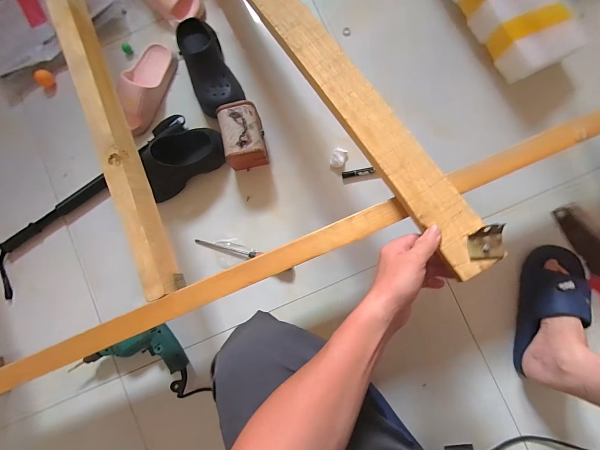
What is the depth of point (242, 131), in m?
0.661
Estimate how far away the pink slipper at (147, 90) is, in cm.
74.4
